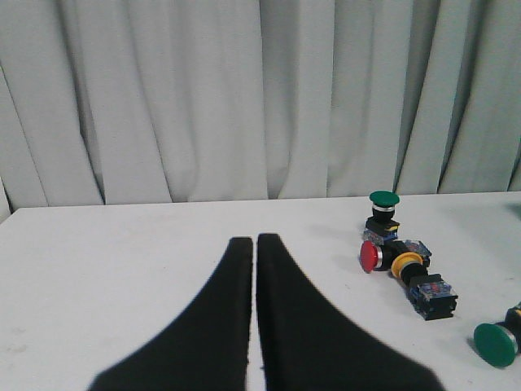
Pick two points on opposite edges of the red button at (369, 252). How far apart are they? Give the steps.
Actual size ≈ 3.7 cm
Opposite edges: (369, 241), (369, 271)
Size in pixels = 271 - 241 = 30 px
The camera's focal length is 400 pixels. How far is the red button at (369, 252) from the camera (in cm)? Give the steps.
Depth = focal length × actual size / size in pixels = 400 × 3.7 / 30 = 49.3 cm
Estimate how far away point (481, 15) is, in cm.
59.5
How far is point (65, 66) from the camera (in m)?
0.599
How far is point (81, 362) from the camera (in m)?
0.396
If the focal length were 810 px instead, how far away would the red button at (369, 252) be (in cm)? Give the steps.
Depth = focal length × actual size / size in pixels = 810 × 3.7 / 30 = 99.9 cm
